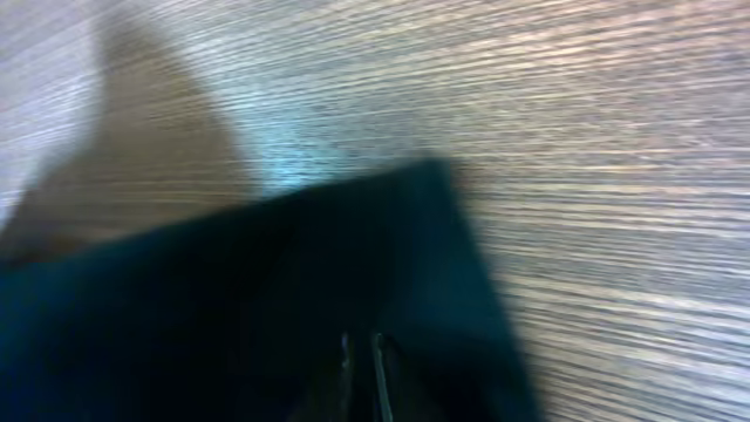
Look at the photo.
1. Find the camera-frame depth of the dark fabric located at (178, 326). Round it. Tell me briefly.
I'd say 16 cm.
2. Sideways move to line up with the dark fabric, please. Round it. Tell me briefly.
Roughly 8 cm left.
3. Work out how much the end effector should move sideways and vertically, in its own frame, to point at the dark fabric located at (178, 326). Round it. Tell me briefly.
You'd move 8 cm left and 4 cm down.
